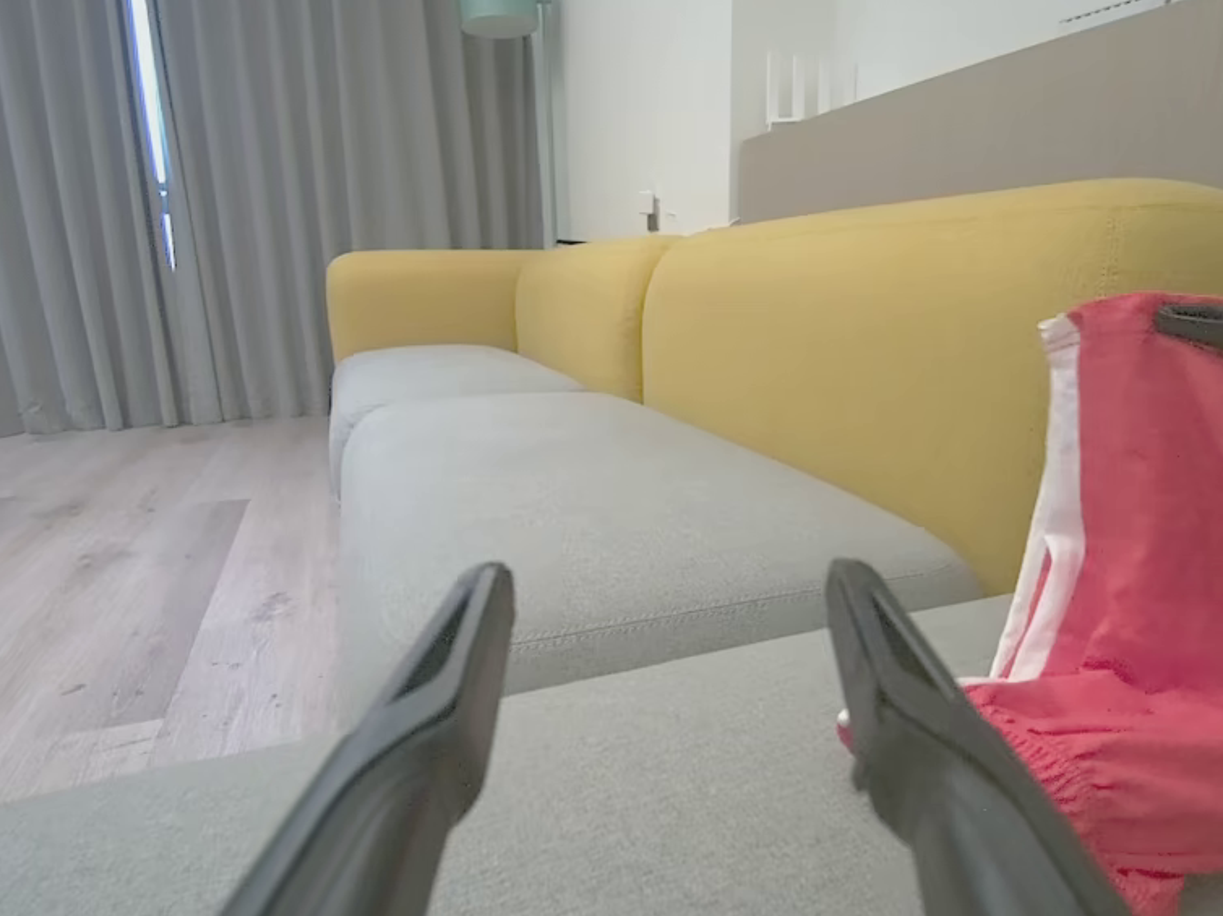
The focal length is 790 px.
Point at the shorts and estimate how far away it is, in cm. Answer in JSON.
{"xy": [1201, 586], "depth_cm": 30.4}
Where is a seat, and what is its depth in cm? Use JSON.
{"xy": [633, 911], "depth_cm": 26.2}
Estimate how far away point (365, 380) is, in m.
1.893
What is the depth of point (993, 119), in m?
1.135
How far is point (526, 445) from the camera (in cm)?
103.9
